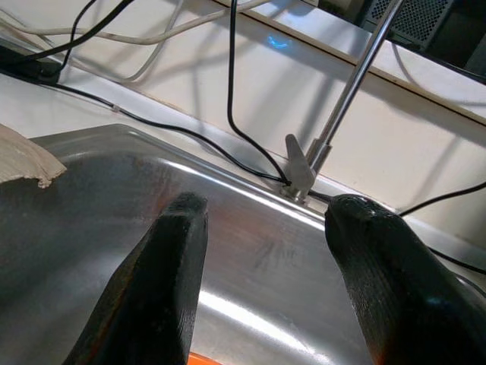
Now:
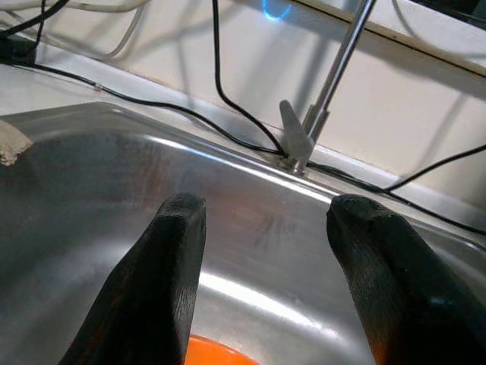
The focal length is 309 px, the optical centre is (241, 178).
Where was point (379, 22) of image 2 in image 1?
[381, 67]
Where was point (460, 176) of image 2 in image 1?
[453, 213]
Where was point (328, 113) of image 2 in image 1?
[330, 147]
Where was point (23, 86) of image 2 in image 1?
[48, 106]
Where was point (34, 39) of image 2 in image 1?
[61, 61]
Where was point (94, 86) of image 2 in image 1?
[112, 107]
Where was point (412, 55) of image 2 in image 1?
[411, 98]
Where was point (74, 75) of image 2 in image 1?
[94, 96]
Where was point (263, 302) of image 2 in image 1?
[258, 324]
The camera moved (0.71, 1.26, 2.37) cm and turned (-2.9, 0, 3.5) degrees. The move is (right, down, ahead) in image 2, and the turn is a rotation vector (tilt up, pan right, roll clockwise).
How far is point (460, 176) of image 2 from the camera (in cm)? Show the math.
Same point in image 1: (453, 213)
Lens distortion: small
With the camera's turn undone = (453, 213) rotated by (2.9, 0, -3.5) degrees = (454, 184)
Parallax in y = 184 − 176 = 8 px, too small to triangulate
Estimated depth ≈ 46.9 cm
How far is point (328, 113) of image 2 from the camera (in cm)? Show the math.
Same point in image 1: (330, 147)
Lens distortion: small
With the camera's turn undone = (330, 147) rotated by (2.9, 0, -3.5) degrees = (328, 126)
Parallax in y = 126 − 113 = 13 px
Pixels from centre = 126 − 178 = -52 px
Depth = (focal length × move down − pixels from centre × move ahead) / parallax = (309 × 1.26 − (-52) × 2.37) / 13 = (389.34 − (-123.24)) / 13 = 512.58 / 13 = 39.4 cm
